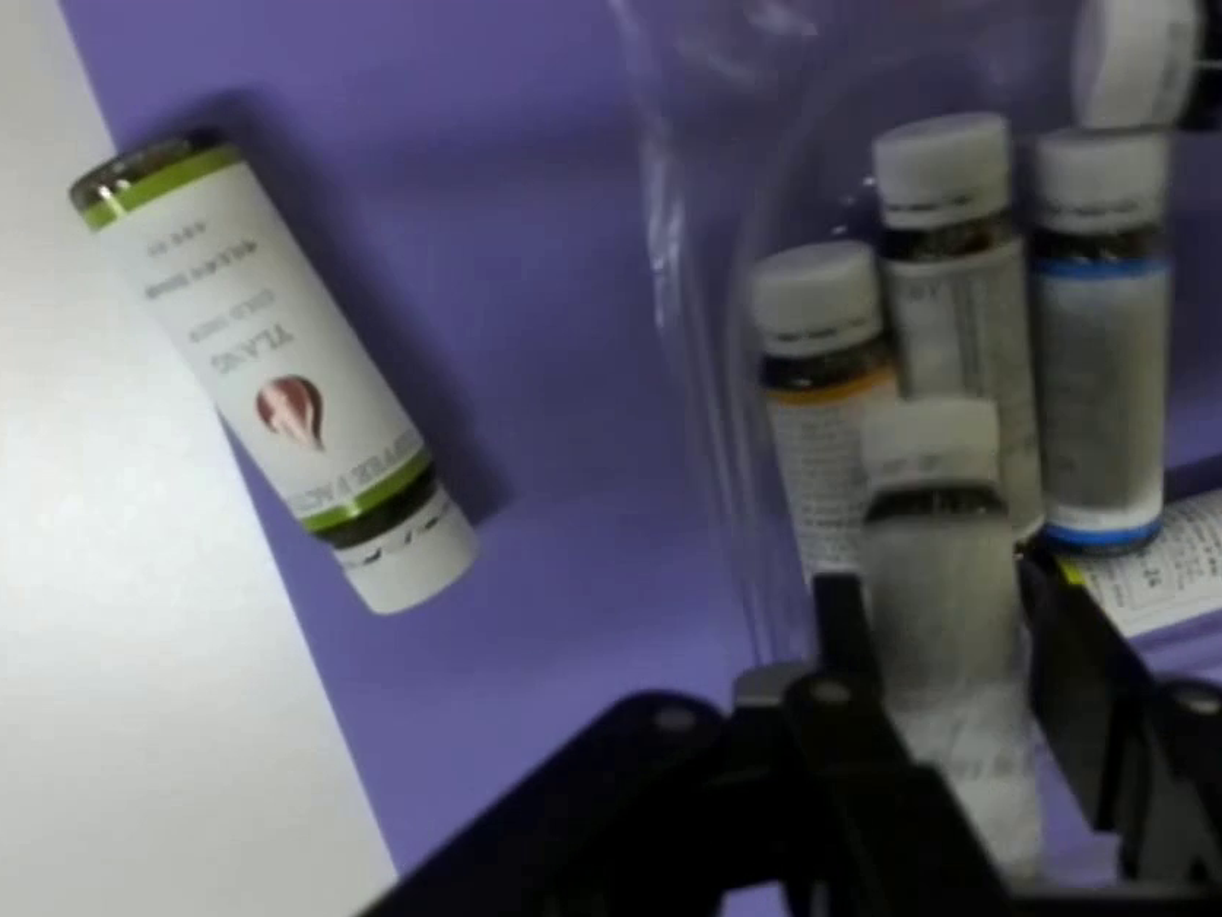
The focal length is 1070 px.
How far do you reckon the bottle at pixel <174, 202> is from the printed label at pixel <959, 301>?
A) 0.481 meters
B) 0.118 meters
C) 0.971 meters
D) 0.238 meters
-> B
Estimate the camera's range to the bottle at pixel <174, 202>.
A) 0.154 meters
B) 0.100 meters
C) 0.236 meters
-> A
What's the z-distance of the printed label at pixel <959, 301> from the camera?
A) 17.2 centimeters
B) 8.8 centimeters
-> A
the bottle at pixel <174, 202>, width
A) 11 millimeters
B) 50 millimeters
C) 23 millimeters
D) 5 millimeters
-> C
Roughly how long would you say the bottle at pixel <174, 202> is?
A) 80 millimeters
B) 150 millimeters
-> A
